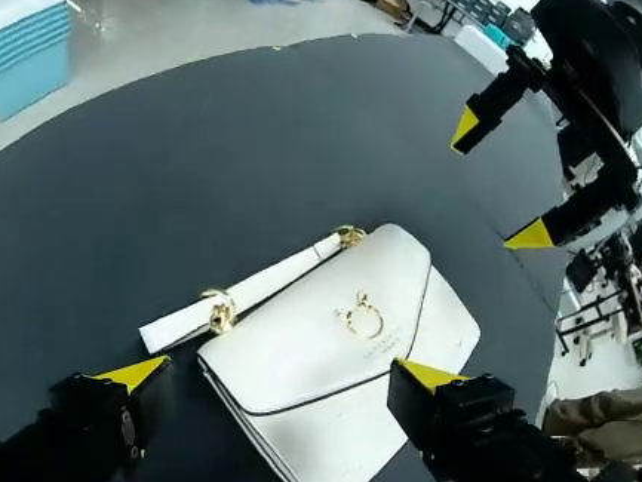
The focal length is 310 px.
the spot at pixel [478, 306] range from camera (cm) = 35.9
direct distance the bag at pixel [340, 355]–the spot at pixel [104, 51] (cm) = 232.3
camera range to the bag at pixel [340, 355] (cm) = 19.6
